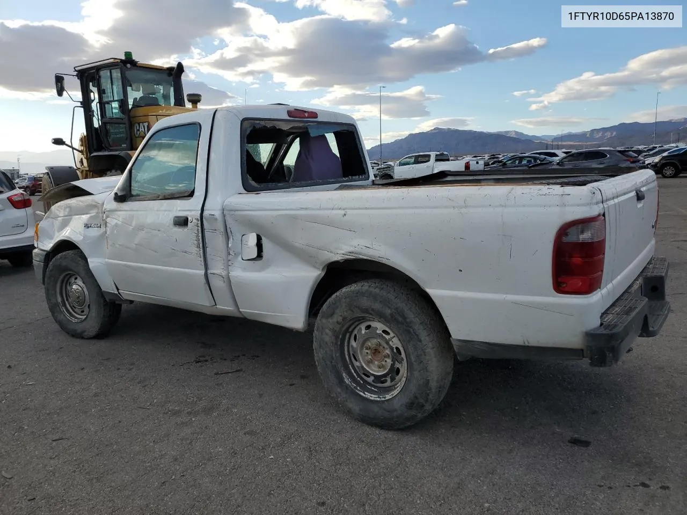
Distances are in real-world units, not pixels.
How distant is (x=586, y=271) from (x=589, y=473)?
103 centimetres

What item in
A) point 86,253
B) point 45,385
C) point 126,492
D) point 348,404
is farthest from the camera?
point 86,253

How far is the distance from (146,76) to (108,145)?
5.07 ft

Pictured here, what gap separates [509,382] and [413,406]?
1090mm

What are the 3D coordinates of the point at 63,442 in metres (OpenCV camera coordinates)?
(-1.65, 1.09, 3.16)

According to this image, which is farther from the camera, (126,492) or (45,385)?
(45,385)

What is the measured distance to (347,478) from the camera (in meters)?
2.71

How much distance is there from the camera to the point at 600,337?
2459mm

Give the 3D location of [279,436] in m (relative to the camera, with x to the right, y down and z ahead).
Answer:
(-0.37, 1.05, 3.15)

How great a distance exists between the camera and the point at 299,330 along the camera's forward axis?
349 cm

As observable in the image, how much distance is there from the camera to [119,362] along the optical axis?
443cm

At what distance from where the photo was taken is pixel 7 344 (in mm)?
5020

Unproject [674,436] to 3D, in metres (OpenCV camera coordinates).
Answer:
(1.82, 0.98, 2.95)

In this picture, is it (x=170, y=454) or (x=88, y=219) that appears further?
(x=88, y=219)

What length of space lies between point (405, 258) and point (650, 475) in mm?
1593

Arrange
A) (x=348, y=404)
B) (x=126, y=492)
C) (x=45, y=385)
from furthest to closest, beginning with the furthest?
(x=45, y=385)
(x=348, y=404)
(x=126, y=492)

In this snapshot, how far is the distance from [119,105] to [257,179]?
7505 mm

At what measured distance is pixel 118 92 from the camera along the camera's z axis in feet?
33.6

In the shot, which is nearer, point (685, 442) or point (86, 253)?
point (685, 442)

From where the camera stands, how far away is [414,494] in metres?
2.56

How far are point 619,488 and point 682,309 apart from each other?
3350 mm

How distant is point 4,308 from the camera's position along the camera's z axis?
643 centimetres

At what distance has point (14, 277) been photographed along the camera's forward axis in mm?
8414
